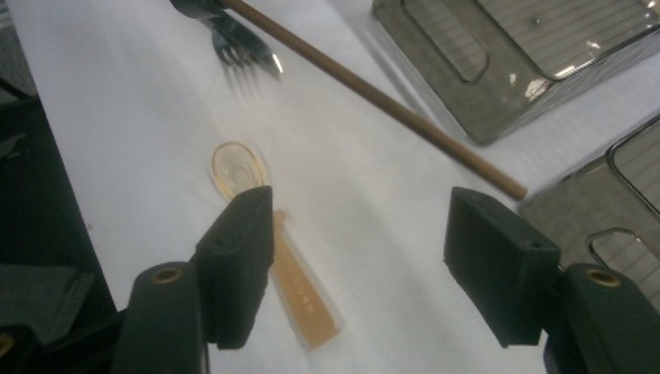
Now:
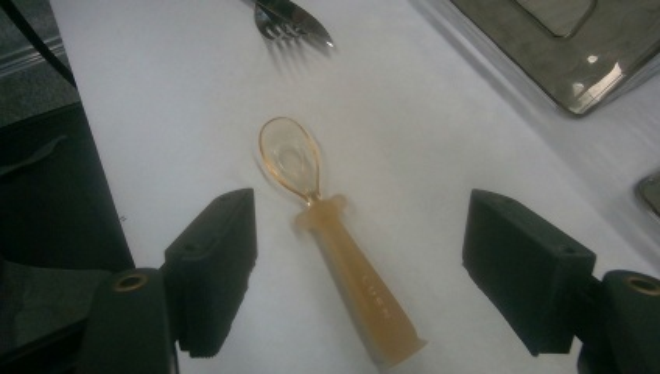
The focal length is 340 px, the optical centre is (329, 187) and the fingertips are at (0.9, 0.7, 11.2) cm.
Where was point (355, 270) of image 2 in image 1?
[288, 274]
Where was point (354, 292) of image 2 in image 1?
[287, 292]
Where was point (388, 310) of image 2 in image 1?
[312, 306]
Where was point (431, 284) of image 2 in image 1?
[351, 284]
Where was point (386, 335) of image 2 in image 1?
[309, 326]
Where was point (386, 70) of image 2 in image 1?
[329, 97]
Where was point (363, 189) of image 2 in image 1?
[301, 204]
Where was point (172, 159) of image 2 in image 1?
[134, 173]
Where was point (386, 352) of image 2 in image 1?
[308, 339]
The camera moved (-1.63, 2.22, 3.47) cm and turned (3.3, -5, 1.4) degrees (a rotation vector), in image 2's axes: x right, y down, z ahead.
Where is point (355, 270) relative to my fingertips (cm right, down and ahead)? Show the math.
Same point in image 1: (288, 274)
Lens distortion: small
With the camera's turn undone = (288, 274) rotated by (-3.3, 5, -1.4) degrees = (320, 295)
Shift in x = 320 − 355 = -35 px
Pixels from centre = 320 − 329 = -9 px
Depth = (focal length × move right − pixels from centre × move ahead) / shift = (340 × (-1.63) − (-9) × 3.47) / (-35) = (-554.2 − (-31.23)) / (-35) = -522.97 / (-35) = 14.9 cm
Right of the camera = (x − centre x) × depth / focal length = (355 − 329) × 14.9 / 340 = 1.1 cm
Down from the camera = (y − centre y) × depth / focal length = (270 − 187) × 14.9 / 340 = 3.6 cm
From the fingertips = (right, down, depth) − fingertips = (1.1, 3.6, 14.9) − (0.9, 0.7, 11.2) = (0.2, 2.9, 3.7) cm
Between the fingers? no
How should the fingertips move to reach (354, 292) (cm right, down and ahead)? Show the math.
Same point in image 1: (287, 292)
Lens distortion: small
With the camera's turn undone = (287, 292) rotated by (-3.3, 5, -1.4) degrees = (319, 314)
Shift in x = 319 − 354 = -35 px
Pixels from centre = 319 − 329 = -10 px
Depth = (focal length × move right − pixels from centre × move ahead) / shift = (340 × (-1.63) − (-10) × 3.47) / (-35) = (-554.2 − (-34.7)) / (-35) = -519.5 / (-35) = 14.8 cm
Right of the camera = (x − centre x) × depth / focal length = (354 − 329) × 14.8 / 340 = 1.1 cm
Down from the camera = (y − centre y) × depth / focal length = (292 − 187) × 14.8 / 340 = 4.6 cm
From the fingertips = (right, down, depth) − fingertips = (1.1, 4.6, 14.8) − (0.9, 0.7, 11.2) = (0.2, 3.9, 3.6) cm
Between the fingers? no
